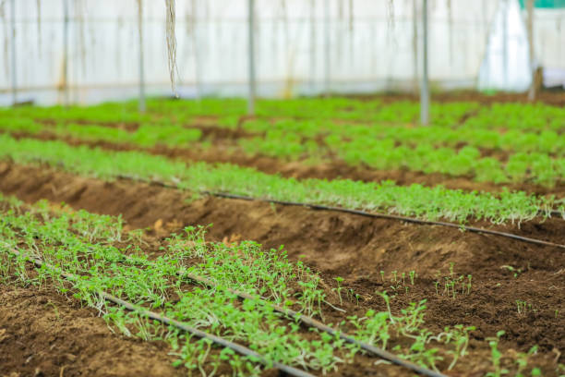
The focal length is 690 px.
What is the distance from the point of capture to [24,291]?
16.5 feet

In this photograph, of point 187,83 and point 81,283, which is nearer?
point 81,283

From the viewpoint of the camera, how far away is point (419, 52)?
27.7 metres

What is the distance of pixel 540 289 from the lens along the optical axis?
17.3ft

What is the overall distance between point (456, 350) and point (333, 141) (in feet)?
24.7

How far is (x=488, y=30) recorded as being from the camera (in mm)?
26766

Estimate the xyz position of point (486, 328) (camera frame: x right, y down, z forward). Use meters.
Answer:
(1.34, 0.92, 4.51)

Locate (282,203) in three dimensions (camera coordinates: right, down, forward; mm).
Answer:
(-5, 172, 7754)

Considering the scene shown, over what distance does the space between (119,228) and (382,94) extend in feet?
70.9

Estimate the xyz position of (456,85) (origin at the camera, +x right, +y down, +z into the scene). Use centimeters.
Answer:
(703, -416, 2773)

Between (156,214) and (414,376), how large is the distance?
5234 millimetres

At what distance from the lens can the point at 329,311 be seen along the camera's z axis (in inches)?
180

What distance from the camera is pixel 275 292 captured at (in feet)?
15.2

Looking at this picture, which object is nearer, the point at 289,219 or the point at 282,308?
the point at 282,308

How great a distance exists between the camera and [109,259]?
217 inches

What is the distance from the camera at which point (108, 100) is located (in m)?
26.7

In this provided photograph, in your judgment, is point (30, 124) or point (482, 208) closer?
point (482, 208)

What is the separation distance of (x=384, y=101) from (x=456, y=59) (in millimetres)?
6959

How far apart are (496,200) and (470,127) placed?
7.14 metres

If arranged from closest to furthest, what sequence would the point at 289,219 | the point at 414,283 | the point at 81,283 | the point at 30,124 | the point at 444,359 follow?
the point at 444,359 < the point at 81,283 < the point at 414,283 < the point at 289,219 < the point at 30,124

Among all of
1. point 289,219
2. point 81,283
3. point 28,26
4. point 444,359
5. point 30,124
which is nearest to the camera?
point 444,359

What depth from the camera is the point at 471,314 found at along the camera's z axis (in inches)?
191

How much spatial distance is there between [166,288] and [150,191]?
4044 millimetres
